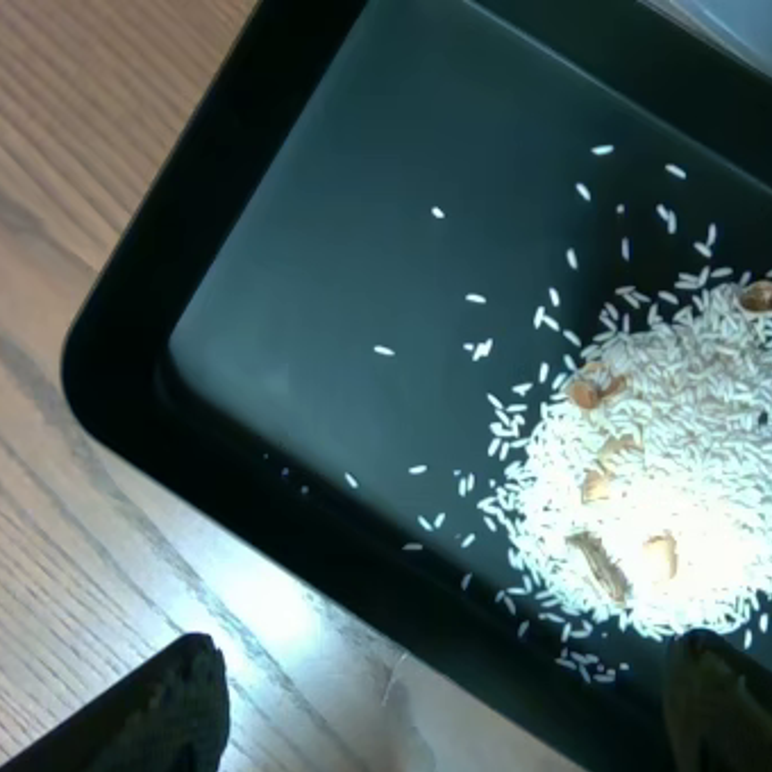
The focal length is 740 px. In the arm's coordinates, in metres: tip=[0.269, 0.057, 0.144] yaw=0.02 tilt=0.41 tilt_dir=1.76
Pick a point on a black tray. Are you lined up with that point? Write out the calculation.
Black tray: at (230, 382)
Going straight down, the gripper lands at: (469, 485)
Gap right in the image: about -0.082 m
Gap up in the image: about 0.034 m
Image right, in the arm's axes = (cos(yaw), sin(yaw)) = (cos(0.02), sin(0.02)) = (1.000, 0.020)
Image up, in the arm's axes = (-sin(yaw), cos(yaw)) = (-0.020, 1.000)
Move = gap right * image right + gap up * image up = -0.082 * (1.000, 0.020) + 0.034 * (-0.020, 1.000) = (-0.083, 0.032) m
Goal = tip + move = (0.269, 0.057) + (-0.083, 0.032) = (0.186, 0.089) m
Length of the move = sqrt((-0.083)^2 + 0.032^2) = 0.089 m
Lined up (within 0.02 m)? 0.089 >= 0.02, so no
